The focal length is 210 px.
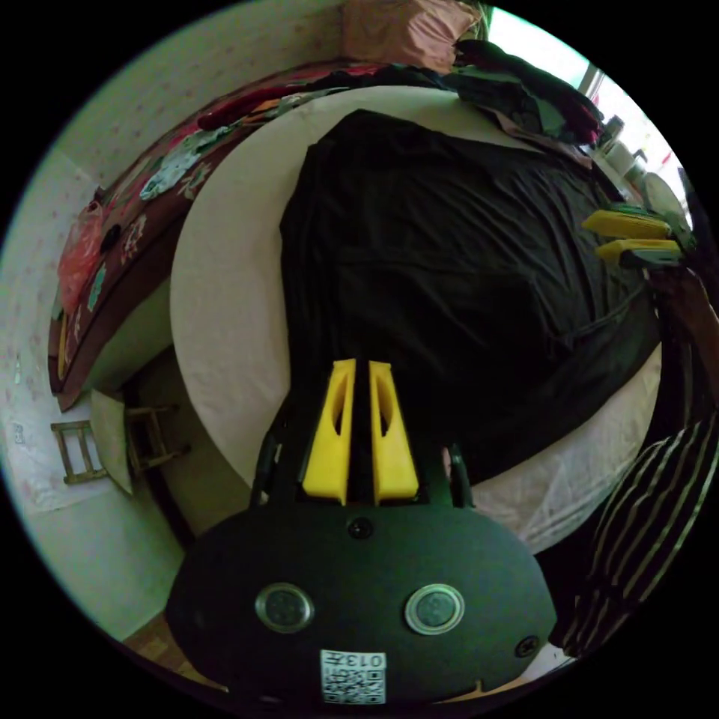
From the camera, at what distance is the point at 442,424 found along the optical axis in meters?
0.180

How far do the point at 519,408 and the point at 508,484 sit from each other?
0.090 meters

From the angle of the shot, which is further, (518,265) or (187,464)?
(187,464)

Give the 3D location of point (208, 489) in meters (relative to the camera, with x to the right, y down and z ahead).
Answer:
(-1.034, 0.838, 1.019)

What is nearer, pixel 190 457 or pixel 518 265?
pixel 518 265

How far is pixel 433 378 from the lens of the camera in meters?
0.186

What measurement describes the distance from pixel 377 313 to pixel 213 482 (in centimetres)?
152.0

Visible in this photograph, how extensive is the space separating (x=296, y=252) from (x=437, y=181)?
215 mm

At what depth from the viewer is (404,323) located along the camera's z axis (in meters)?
0.194

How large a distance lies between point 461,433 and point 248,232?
1.121 feet

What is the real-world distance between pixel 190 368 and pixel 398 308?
0.841 feet

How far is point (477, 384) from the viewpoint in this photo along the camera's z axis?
182mm

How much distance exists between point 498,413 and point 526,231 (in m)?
0.248

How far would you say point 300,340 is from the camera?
0.196m

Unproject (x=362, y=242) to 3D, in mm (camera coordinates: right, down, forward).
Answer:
(-1, -128, 200)

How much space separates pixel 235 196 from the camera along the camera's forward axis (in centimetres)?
22.9

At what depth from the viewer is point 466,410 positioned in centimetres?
18.0

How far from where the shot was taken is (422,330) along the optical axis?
0.192m

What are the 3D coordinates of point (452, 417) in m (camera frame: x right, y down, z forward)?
(0.082, 0.049, 0.180)

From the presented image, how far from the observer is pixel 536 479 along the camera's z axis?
6.98 inches
